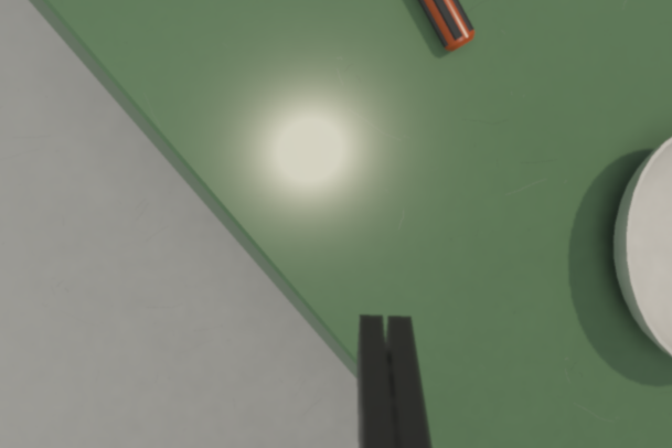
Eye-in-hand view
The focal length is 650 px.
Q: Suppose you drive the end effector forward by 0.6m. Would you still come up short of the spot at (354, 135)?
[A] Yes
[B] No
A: B
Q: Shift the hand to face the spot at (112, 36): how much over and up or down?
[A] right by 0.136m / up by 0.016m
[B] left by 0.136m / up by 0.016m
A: B
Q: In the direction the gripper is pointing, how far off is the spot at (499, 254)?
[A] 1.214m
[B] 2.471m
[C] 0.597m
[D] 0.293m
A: D
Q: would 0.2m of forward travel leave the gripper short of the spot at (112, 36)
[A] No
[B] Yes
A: B
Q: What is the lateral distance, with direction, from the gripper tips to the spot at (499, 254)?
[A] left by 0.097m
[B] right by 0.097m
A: B
